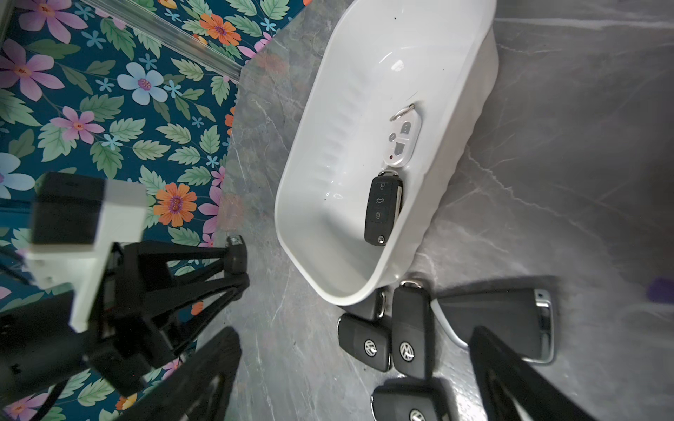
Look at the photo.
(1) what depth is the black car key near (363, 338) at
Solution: The depth is 8.5 in.
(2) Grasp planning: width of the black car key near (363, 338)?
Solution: My estimate is 1.3 in.
